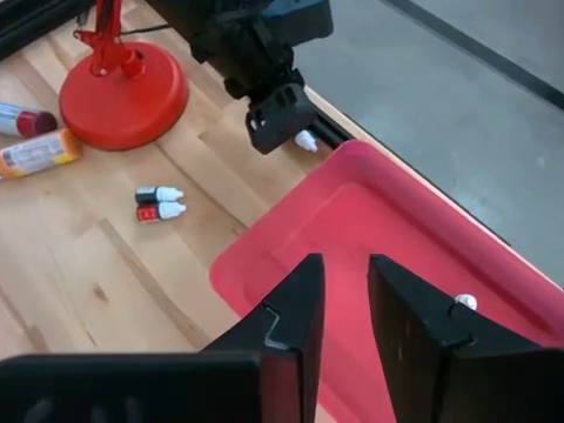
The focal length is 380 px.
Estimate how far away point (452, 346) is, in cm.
6.2
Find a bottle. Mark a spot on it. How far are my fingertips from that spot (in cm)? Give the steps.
Where the fingertips would meet: pixel (353, 274), depth: about 10.9 cm
Bottle: pixel (51, 150), depth: about 40.8 cm
Forward = object depth - fingertip depth = 40.8 - 10.9 = 29.9 cm
Right of the fingertips: about -29.6 cm
Down from the fingertips: about -8.2 cm
Distance = sqrt(forward^2 + right^2 + down^2) = sqrt(29.9^2 + (-29.6)^2 + (-8.2)^2) = 42.9 cm
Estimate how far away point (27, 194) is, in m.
0.421
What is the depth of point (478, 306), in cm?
35.0
